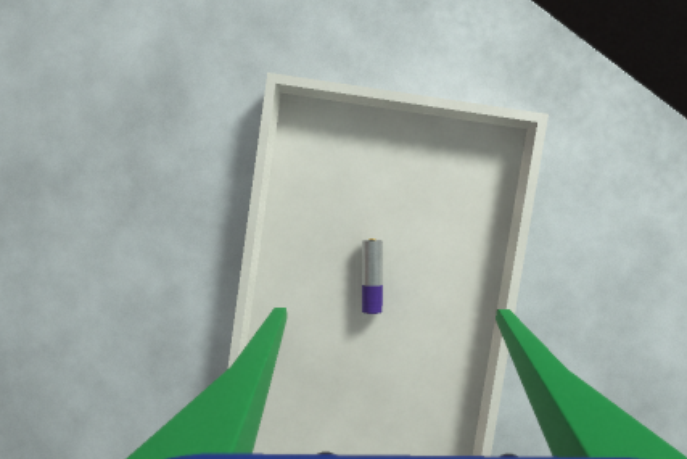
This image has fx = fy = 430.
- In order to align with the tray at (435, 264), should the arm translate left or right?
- Right.
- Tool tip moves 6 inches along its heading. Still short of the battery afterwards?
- No.
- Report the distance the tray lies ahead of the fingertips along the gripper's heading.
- 5.4 inches.
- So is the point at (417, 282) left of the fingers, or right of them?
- Right.
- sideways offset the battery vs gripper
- Left 0.2 inches.
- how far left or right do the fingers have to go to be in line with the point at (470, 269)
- Right 2.6 inches.
